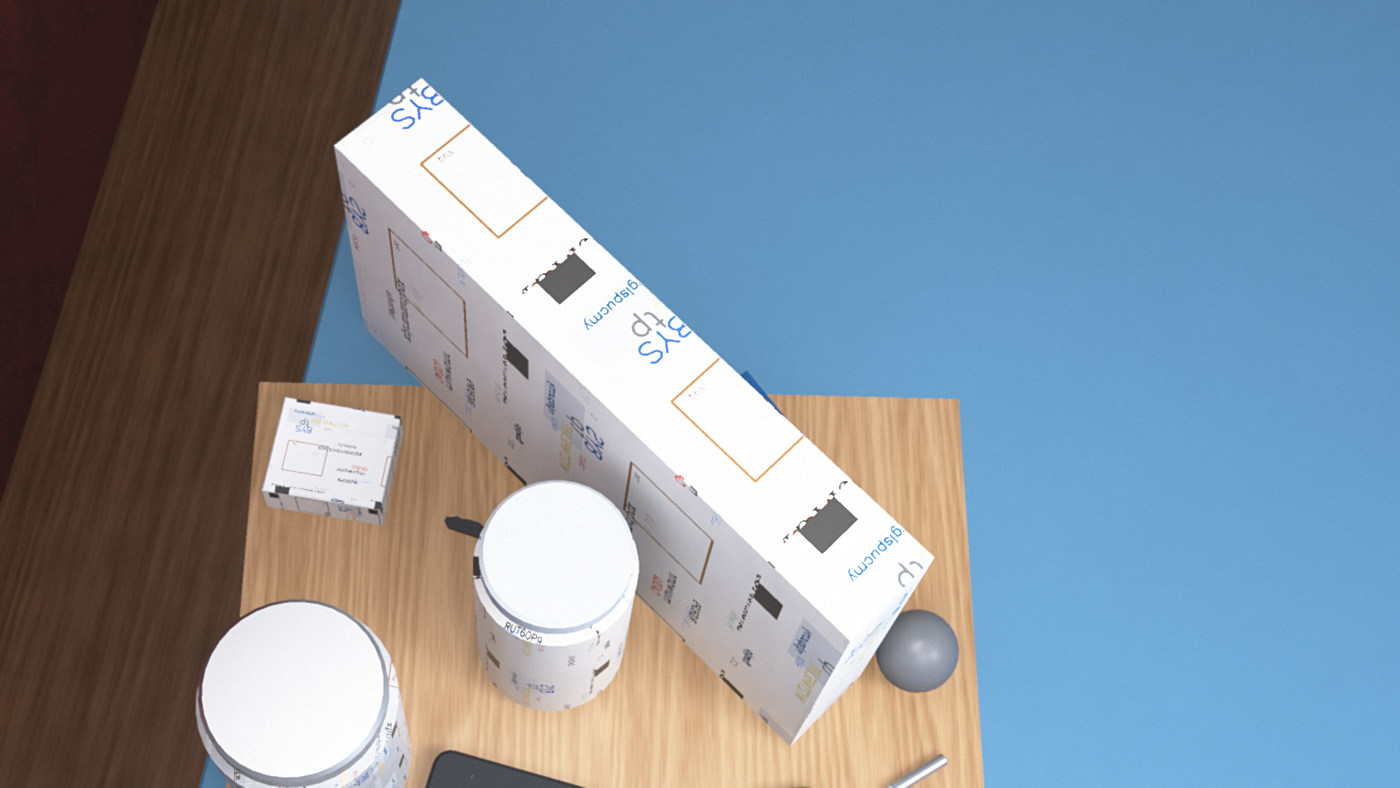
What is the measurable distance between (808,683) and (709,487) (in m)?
0.123

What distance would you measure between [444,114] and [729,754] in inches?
13.96

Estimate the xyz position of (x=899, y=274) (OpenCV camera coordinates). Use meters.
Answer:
(0.114, -0.068, 1.129)

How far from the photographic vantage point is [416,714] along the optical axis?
1007 millimetres

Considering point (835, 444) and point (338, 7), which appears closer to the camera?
point (835, 444)

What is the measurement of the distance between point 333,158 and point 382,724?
3.594ft

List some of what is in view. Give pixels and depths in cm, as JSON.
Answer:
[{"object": "jar", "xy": [302, 702], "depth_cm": 85.9}]

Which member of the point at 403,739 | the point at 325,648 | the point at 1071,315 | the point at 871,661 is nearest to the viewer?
the point at 325,648

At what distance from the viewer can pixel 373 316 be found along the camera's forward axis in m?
1.055

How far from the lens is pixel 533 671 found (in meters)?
0.938

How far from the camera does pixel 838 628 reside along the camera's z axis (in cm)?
83.5

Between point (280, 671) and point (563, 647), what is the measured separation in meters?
0.126

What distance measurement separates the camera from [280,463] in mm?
1024

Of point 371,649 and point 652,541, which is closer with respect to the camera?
point 371,649

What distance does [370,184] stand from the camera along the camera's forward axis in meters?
0.902

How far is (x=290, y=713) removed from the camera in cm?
85.7

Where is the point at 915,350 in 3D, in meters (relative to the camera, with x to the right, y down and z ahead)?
(0.121, -0.024, 1.111)

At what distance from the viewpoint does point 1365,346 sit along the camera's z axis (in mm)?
1137
